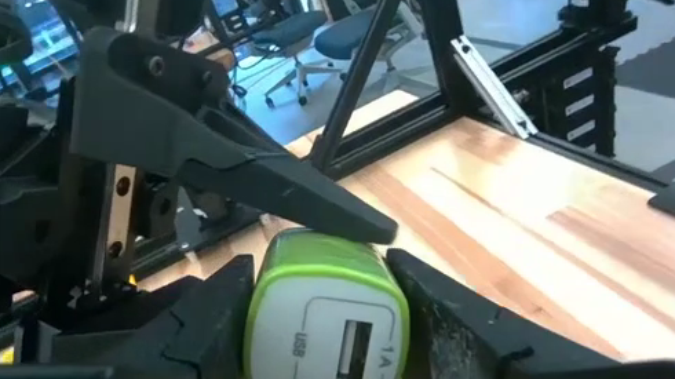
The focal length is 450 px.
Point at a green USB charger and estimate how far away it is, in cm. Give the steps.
Pixel: (328, 313)
Opposite edges: (249, 309), (407, 349)
Size in pixels = √((407 - 249)² + (349 - 309)²) = 163 px
Physical size ≈ 2.9 cm
Depth = focal length · physical size / size in pixels = 450 · 2.9 / 163 = 8.0 cm
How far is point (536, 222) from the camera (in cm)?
40.3
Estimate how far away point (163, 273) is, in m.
0.577
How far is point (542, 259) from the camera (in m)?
0.366
